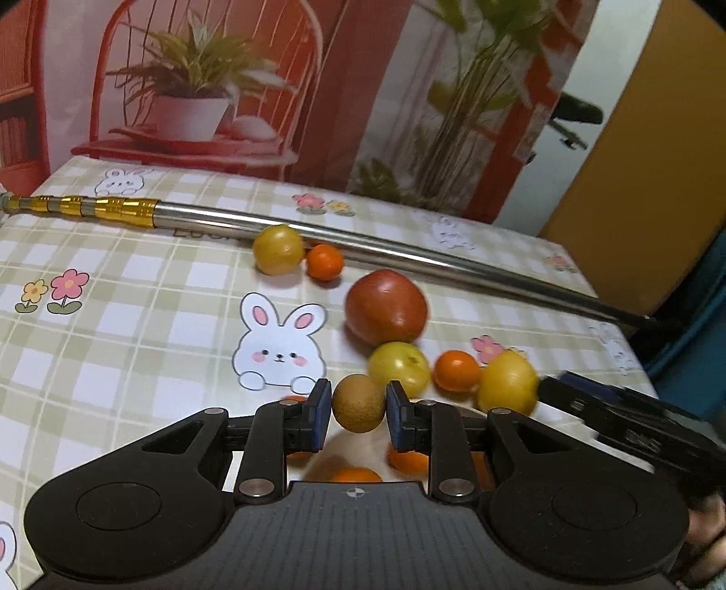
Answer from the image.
Q: Give me the depth of the brown fruit @ (x=359, y=404).
A: 136 millimeters
Q: Which one's further back, the tablecloth @ (x=136, y=281) or the spot at (x=411, y=43)?
A: the spot at (x=411, y=43)
Q: Not the pixel distance, the real one: how far is the spot at (x=552, y=79) from the spot at (x=522, y=55)?
A: 101 millimeters
Q: How far from the camera would you say the spot at (x=407, y=366) is?
A: 234 millimeters
